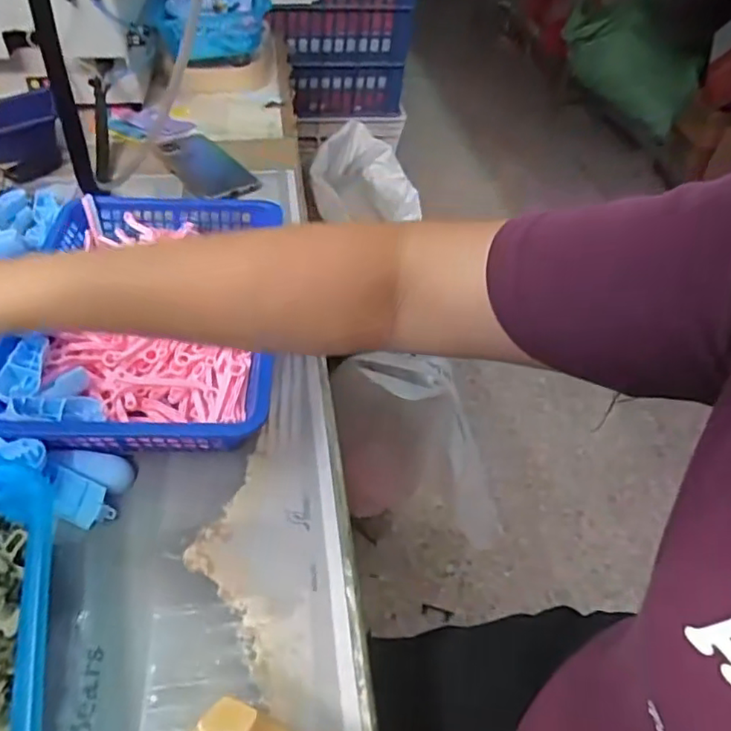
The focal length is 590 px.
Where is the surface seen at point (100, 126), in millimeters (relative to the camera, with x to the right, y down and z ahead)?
(-353, -316, 751)

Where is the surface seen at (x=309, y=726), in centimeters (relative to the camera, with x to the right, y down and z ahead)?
(-3.3, 20.2, 33.4)

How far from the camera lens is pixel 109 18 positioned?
0.717 metres

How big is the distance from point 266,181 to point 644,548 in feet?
3.259

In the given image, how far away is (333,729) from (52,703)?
0.160m

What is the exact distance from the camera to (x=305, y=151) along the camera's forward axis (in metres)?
1.532

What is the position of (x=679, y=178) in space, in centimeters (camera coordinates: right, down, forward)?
(104.7, -63.5, 209.2)

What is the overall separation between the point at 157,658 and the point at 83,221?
416 millimetres

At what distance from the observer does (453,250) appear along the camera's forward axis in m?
0.317

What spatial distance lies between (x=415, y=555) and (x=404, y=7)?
47.09 inches

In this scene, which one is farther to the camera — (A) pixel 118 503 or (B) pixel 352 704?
(A) pixel 118 503

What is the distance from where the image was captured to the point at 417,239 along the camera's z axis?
12.64 inches

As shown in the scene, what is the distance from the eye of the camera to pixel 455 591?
109.9 centimetres

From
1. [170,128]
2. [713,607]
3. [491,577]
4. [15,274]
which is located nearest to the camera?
[713,607]

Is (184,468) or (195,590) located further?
(184,468)

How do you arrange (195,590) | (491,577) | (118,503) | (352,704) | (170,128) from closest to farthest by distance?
(352,704)
(195,590)
(118,503)
(170,128)
(491,577)

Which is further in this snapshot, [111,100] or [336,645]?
[111,100]

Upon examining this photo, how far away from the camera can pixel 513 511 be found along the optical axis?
4.057 ft

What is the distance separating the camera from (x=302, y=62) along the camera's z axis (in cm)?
137.9

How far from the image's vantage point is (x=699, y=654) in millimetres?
211

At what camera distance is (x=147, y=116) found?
2.665 feet

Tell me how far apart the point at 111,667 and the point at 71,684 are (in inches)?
0.88

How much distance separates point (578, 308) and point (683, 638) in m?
0.134
